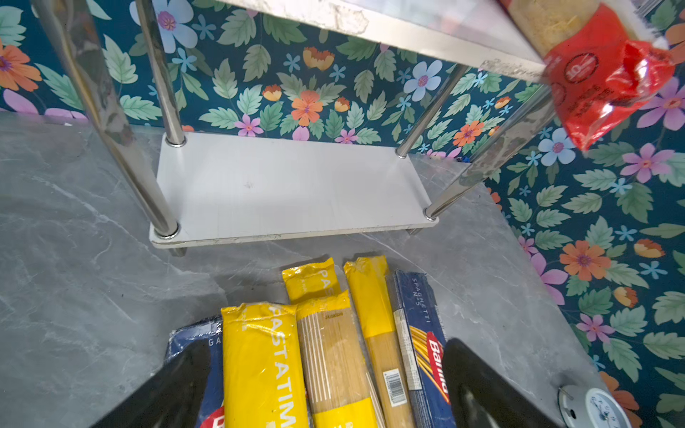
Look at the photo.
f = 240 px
Pointing the fingers straight at the yellow Pastatime bag at (265, 402) calls for a shift of 2.5 in to the left and 7.2 in down.
The camera's distance to the yellow Pastatime bag at (265, 402) comes out to 9.7 in.
In this image, the dark blue pasta box at (412, 297) sits on the gripper's right.
